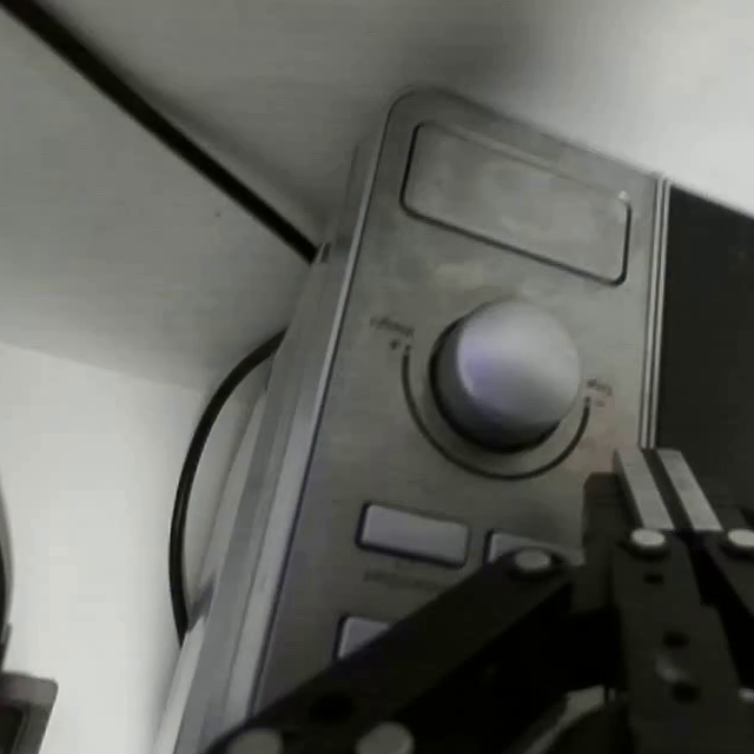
[request] To grasp the round knob, what opening width is needed in cm? Round it. Answer in a sentence.
[reply] I'd put it at 3 cm.
[request] The round knob — depth in cm? Round it. Tell me briefly.
[reply] Somewhere near 17 cm.
